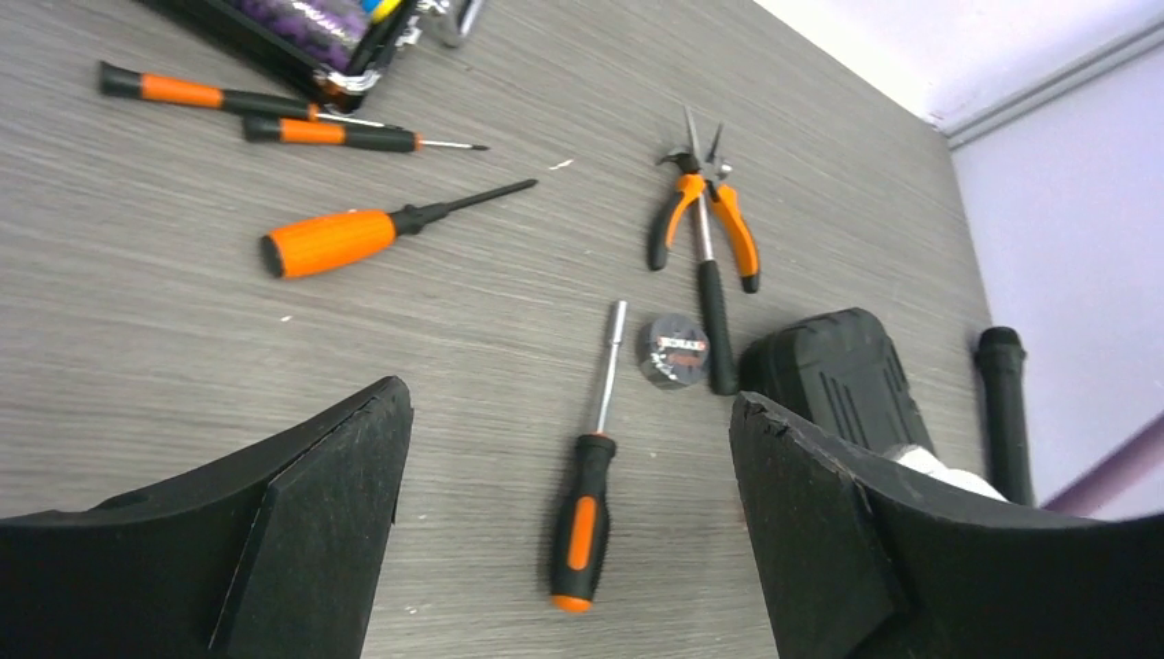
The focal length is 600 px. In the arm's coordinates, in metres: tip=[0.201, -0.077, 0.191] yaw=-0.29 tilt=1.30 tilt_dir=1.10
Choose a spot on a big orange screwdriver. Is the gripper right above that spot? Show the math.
Big orange screwdriver: at (309, 247)
Going straight down, the gripper lands at: (370, 483)
Error right in the image ≈ -0.049 m
Error up in the image ≈ 0.104 m
Image right, in the arm's axes = (cos(yaw), sin(yaw)) = (cos(-0.29), sin(-0.29)) = (0.958, -0.286)
Image up, in the arm's axes = (-sin(yaw), cos(yaw)) = (0.286, 0.958)
Move = error right · image right + error up · image up = -0.049 · (0.958, -0.286) + 0.104 · (0.286, 0.958) = (-0.017, 0.114) m
Goal = tip + move = (0.201, -0.077) + (-0.017, 0.114) = (0.184, 0.037) m
Distance to move = √((-0.017)² + 0.114²) = 0.115 m
Lined up (within 0.02 m)? 0.115 ≥ 0.02, so no
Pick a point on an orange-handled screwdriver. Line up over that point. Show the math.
Orange-handled screwdriver: at (584, 515)
Going straight down, the gripper lands at: (370, 483)
Error right in the image ≈ 0.111 m
Error up in the image ≈ -0.013 m
Image right, in the arm's axes = (cos(yaw), sin(yaw)) = (cos(-0.29), sin(-0.29)) = (0.958, -0.286)
Image up, in the arm's axes = (-sin(yaw), cos(yaw)) = (0.286, 0.958)
Move = error right · image right + error up · image up = 0.111 · (0.958, -0.286) + (-0.013) · (0.286, 0.958) = (0.103, -0.044) m
Goal = tip + move = (0.201, -0.077) + (0.103, -0.044) = (0.304, -0.121) m
Distance to move = √(0.103² + (-0.044)²) = 0.112 m
Lined up already (within 0.02 m)? 0.112 ≥ 0.02, so no
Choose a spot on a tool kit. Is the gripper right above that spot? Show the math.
Tool kit: at (326, 44)
Going straight down, the gripper lands at: (370, 483)
Error right in the image ≈ -0.062 m
Error up in the image ≈ 0.214 m
Image right, in the arm's axes = (cos(yaw), sin(yaw)) = (cos(-0.29), sin(-0.29)) = (0.958, -0.286)
Image up, in the arm's axes = (-sin(yaw), cos(yaw)) = (0.286, 0.958)
Move = error right · image right + error up · image up = -0.062 · (0.958, -0.286) + 0.214 · (0.286, 0.958) = (0.002, 0.223) m
Goal = tip + move = (0.201, -0.077) + (0.002, 0.223) = (0.203, 0.146) m
Distance to move = √(0.002² + 0.223²) = 0.223 m
Lined up (within 0.02 m)? 0.223 ≥ 0.02, so no
